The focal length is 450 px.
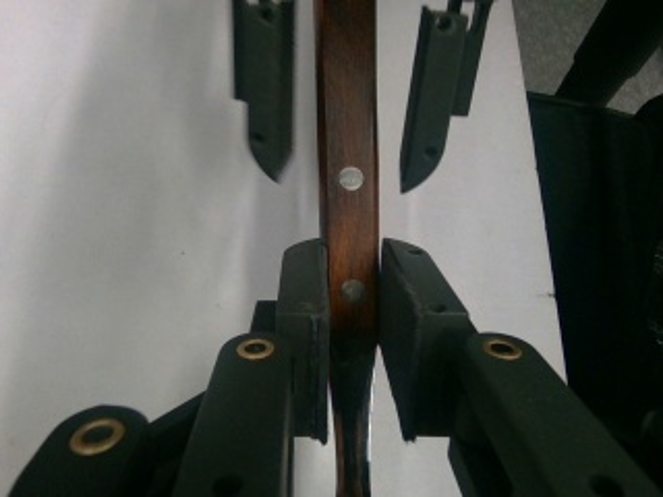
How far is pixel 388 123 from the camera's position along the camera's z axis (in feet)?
0.581

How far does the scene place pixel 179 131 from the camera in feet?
0.541

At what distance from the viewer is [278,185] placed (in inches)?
6.44

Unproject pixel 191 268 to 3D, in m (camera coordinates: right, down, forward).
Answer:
(-0.047, 0.007, 0.149)

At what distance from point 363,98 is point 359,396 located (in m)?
0.061

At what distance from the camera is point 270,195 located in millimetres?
162

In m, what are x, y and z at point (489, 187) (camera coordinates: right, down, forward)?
(0.060, -0.023, 0.174)

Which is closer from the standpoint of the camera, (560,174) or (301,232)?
(301,232)

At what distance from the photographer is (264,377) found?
0.063 m

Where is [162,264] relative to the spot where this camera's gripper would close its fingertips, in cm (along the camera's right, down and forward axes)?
(-6.1, -0.2, 3.4)

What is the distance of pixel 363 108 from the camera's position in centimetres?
9.1

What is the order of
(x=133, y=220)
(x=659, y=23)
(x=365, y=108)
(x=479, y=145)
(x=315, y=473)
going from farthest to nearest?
(x=659, y=23) > (x=479, y=145) > (x=133, y=220) > (x=315, y=473) > (x=365, y=108)

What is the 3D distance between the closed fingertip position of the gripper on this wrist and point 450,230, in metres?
0.066

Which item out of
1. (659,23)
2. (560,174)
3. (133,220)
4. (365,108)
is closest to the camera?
(365,108)

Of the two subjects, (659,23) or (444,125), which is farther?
(659,23)

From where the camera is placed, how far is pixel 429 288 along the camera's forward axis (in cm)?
8.0

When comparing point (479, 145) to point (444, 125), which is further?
point (479, 145)

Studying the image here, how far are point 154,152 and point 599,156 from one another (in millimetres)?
255

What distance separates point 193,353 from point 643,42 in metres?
0.441

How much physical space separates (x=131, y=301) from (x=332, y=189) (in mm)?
88

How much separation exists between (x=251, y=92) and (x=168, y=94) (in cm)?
8.6

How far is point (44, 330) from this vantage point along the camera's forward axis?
13.6 cm

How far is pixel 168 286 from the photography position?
14.6cm

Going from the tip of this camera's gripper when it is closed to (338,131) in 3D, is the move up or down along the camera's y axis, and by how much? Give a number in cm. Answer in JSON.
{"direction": "up", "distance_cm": 3.1}

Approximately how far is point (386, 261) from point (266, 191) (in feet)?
0.265

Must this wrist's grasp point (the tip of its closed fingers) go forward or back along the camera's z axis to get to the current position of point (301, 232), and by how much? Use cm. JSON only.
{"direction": "forward", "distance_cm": 4.5}

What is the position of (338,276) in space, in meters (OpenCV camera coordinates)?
(0.001, 0.006, 0.094)
